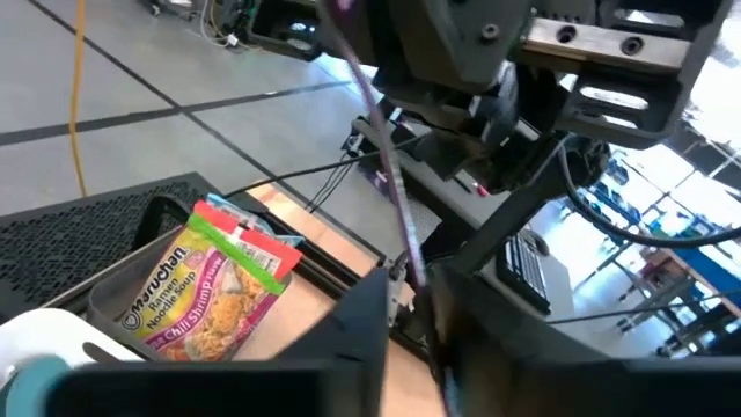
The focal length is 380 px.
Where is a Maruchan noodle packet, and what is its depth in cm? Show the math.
Location: (204, 300)
Edges: (155, 267), (248, 335)
Span in the image = sqrt((248 - 155)^2 + (335 - 267)^2) = 115 px
Real span: about 11.5 cm
Depth = focal length * real span / span in the image = 380 * 11.5 / 115 = 38.0 cm
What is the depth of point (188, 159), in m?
2.113
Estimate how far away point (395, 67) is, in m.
0.156
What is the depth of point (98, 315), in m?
0.308
